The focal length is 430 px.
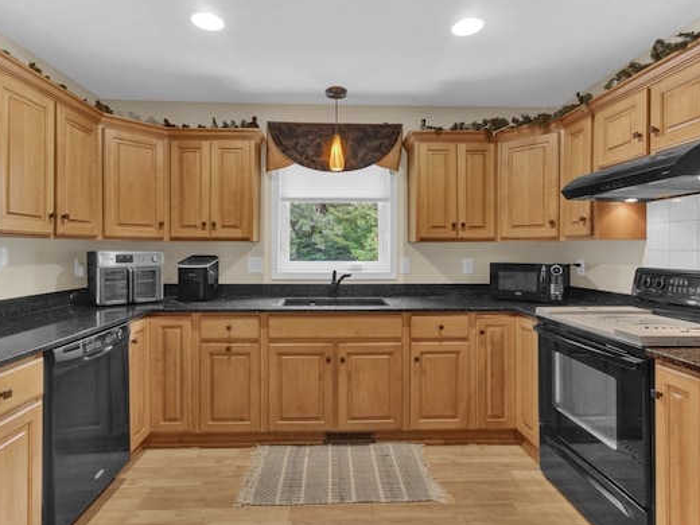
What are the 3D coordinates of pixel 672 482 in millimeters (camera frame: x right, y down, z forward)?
(1151, 787, 1561)

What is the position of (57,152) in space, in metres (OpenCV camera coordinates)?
(-1.61, -0.60, 2.30)

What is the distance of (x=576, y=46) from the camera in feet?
8.45

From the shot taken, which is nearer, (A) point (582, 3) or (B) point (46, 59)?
(A) point (582, 3)

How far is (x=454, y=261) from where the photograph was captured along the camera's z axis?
351 cm

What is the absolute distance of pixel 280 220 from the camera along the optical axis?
3.43 m

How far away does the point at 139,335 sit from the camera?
2.57 metres

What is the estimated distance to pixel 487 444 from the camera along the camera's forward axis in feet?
9.40

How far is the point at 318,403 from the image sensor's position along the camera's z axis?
278cm

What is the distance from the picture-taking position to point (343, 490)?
2.29 metres

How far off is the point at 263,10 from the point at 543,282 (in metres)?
2.39

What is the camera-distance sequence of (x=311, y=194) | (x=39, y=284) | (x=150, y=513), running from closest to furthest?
1. (x=150, y=513)
2. (x=39, y=284)
3. (x=311, y=194)

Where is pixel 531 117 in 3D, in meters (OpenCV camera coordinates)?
(1.35, -1.08, 3.24)

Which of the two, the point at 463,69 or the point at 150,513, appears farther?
the point at 463,69

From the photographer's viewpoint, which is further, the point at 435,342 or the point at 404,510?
the point at 435,342

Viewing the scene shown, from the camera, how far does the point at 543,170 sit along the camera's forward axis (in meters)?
2.95

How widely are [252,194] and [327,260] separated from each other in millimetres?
839

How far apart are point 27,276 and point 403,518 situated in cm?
249

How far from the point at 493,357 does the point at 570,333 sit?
76 cm

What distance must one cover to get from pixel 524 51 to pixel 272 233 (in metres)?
2.12

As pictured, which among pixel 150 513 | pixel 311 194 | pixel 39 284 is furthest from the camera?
pixel 311 194

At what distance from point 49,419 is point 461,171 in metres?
2.83

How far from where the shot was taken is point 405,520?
2.06 m
